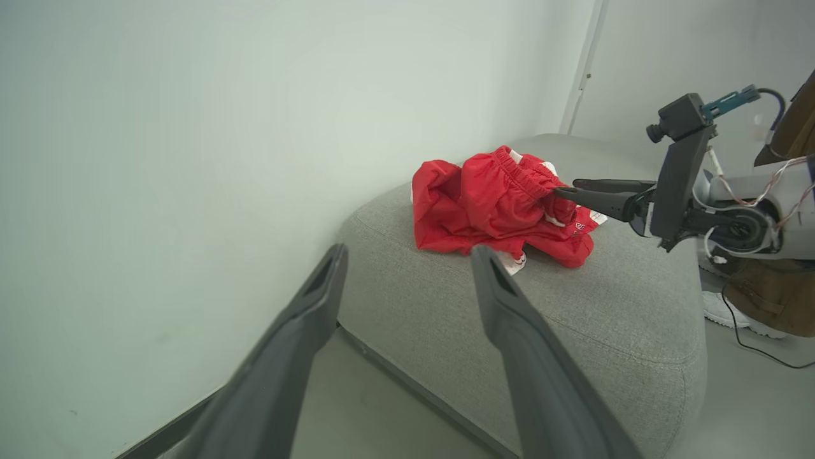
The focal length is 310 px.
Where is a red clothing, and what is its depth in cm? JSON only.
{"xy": [485, 201], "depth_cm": 35.5}
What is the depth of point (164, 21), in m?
0.293
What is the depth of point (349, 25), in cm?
45.7
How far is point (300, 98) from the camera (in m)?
0.443
